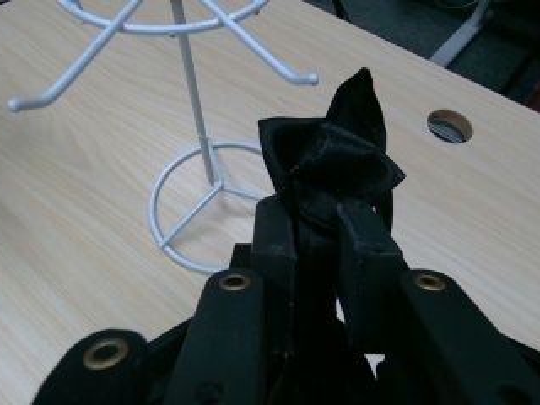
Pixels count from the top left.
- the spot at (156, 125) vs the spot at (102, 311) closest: The spot at (102, 311).
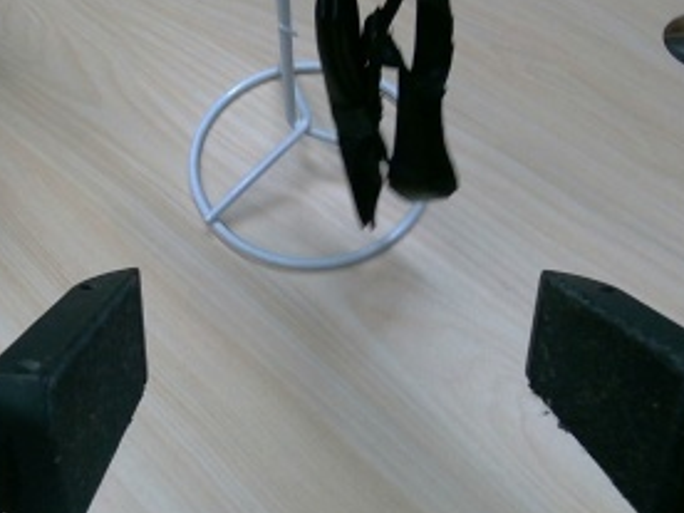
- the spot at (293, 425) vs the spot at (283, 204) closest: The spot at (293, 425).
